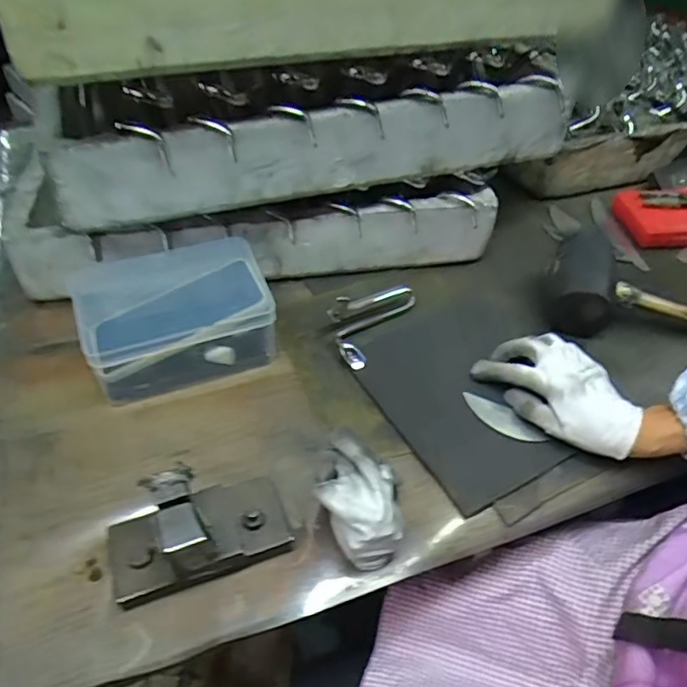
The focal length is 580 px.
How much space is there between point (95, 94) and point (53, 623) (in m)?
0.444

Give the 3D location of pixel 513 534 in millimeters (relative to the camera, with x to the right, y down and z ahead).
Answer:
(144, 162, 491)

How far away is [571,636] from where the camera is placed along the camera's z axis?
501 mm

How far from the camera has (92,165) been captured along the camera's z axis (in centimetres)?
49.2

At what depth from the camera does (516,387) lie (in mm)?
544

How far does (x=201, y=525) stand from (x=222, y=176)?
0.314m

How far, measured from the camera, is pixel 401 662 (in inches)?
21.03

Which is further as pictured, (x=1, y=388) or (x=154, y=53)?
(x=1, y=388)

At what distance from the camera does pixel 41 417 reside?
0.546 m

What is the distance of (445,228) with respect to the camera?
683 millimetres

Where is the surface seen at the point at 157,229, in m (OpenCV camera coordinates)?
(-0.196, -0.120, 0.610)

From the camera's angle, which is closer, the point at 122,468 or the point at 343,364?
the point at 122,468

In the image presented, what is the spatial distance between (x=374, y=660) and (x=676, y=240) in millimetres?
651

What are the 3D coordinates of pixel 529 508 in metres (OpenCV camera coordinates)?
(0.161, 0.142, 0.500)

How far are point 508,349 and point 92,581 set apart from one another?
0.414 meters

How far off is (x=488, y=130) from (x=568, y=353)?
0.839ft

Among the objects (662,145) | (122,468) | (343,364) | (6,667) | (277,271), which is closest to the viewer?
(6,667)

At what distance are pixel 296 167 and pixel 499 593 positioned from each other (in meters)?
0.448

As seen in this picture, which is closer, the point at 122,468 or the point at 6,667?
the point at 6,667

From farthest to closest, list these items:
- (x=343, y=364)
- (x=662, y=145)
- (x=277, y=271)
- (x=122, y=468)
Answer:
(x=662, y=145) → (x=277, y=271) → (x=343, y=364) → (x=122, y=468)

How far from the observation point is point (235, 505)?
0.452m

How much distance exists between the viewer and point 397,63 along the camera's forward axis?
0.555 m

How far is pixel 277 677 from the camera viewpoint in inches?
29.48
